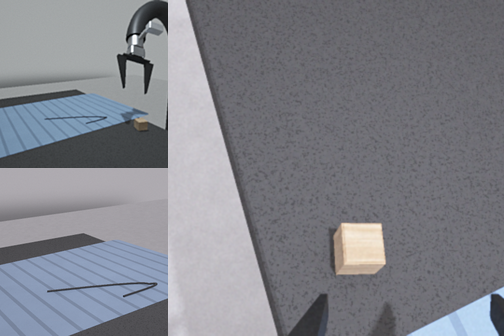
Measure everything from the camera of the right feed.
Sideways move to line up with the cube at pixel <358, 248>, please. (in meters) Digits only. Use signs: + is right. -0.023
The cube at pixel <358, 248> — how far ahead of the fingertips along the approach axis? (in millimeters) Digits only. 77
